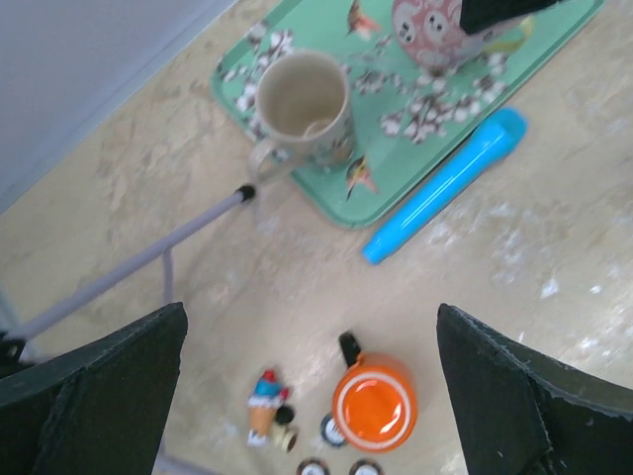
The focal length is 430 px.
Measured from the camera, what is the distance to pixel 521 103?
1.646ft

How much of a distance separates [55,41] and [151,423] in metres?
0.56

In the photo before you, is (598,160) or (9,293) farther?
(9,293)

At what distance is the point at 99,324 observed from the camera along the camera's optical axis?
0.57m

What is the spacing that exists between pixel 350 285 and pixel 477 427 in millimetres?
404

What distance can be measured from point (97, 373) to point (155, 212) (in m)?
0.52

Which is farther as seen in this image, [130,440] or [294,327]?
[294,327]

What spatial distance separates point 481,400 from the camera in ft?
0.34

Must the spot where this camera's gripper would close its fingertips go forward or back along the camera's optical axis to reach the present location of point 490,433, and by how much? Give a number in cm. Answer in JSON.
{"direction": "back", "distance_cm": 5.2}

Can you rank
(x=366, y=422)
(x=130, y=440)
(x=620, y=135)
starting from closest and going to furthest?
(x=130, y=440) → (x=366, y=422) → (x=620, y=135)

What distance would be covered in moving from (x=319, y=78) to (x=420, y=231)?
0.680 ft

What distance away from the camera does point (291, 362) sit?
509mm

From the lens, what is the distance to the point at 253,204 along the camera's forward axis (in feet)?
1.81

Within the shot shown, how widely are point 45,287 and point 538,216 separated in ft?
2.12

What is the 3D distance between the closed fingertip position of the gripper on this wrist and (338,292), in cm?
36.6

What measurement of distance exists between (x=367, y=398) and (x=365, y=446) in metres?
0.04

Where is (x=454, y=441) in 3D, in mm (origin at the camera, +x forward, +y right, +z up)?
(458, 152, -225)

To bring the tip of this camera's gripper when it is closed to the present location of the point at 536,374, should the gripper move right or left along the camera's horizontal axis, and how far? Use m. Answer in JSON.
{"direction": "right", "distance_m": 0.045}

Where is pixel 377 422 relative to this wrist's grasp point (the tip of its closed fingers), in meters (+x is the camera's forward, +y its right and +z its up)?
(0.251, 0.060, -0.150)

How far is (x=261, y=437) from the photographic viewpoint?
18.38 inches

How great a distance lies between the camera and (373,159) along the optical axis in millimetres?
524

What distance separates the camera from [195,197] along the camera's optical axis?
1.867ft

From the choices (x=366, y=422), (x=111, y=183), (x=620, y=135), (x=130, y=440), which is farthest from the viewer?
(x=111, y=183)

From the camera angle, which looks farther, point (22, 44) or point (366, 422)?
point (22, 44)

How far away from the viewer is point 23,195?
2.055 ft

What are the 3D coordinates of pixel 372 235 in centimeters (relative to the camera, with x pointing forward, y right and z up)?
(51.3, 6.8, 0.3)

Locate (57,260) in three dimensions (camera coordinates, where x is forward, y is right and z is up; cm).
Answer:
(59.6, -35.6, -3.2)
